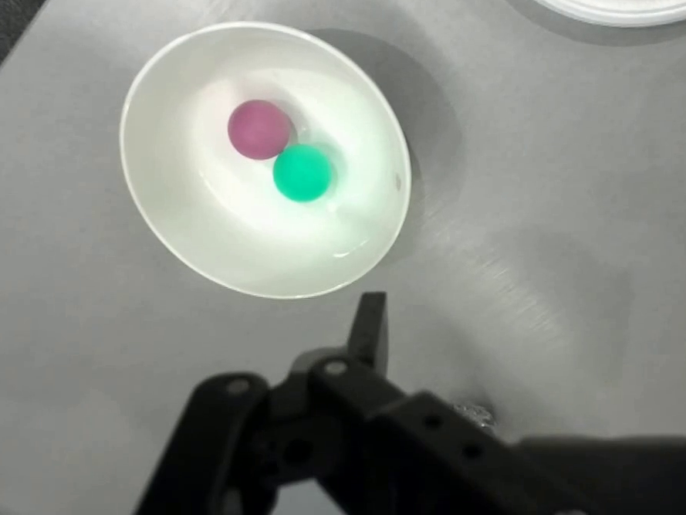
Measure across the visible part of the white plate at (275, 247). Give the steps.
Actual size ≈ 17.6 cm
Edges: (158, 52), (372, 267)
Apparent size = √((372 − 158)² + (267 − 52)²) = 303 px
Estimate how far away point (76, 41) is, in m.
0.392
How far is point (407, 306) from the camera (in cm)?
47.1
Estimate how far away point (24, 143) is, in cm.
43.1
